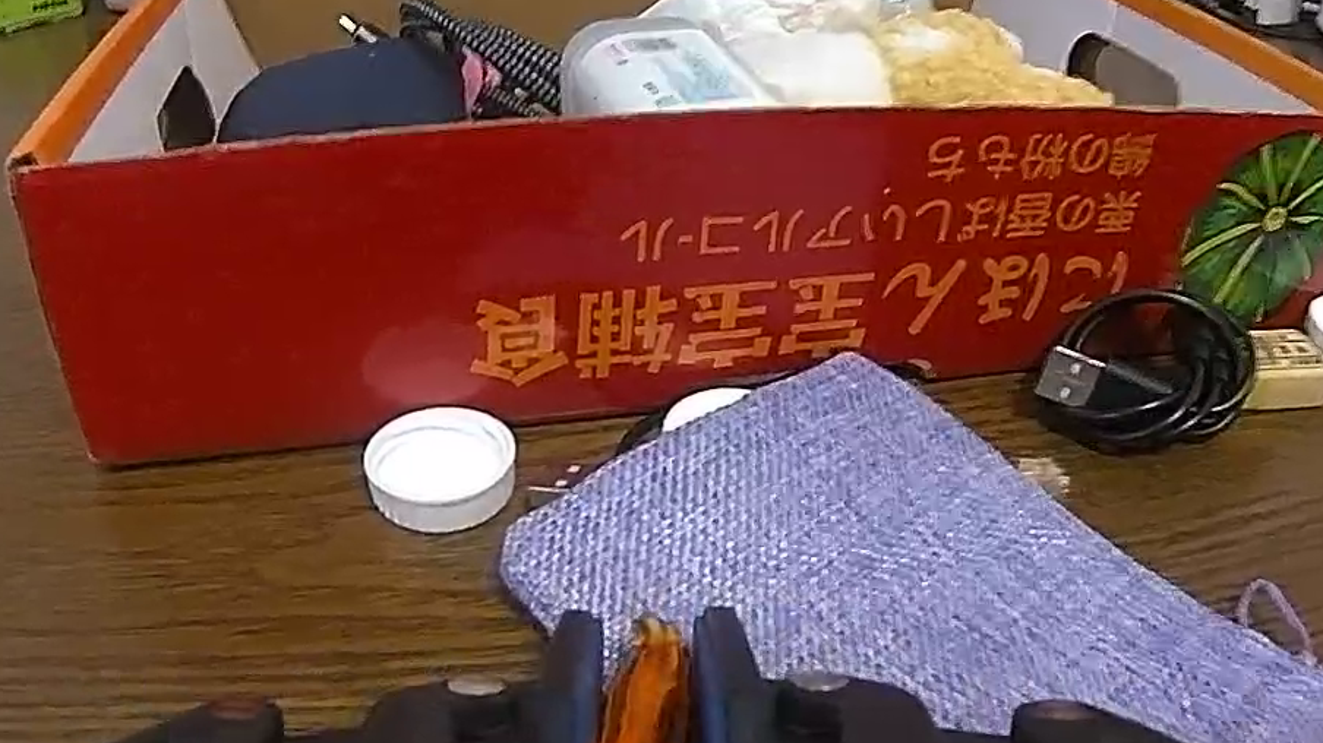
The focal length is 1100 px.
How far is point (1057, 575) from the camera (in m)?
0.19
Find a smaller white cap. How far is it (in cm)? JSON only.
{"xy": [439, 468], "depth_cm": 21.1}
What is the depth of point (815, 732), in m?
0.10
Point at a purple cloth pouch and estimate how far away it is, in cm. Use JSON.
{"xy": [893, 543], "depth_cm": 19.7}
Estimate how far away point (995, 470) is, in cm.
21.2
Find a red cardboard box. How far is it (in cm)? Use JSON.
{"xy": [659, 250], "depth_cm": 21.7}
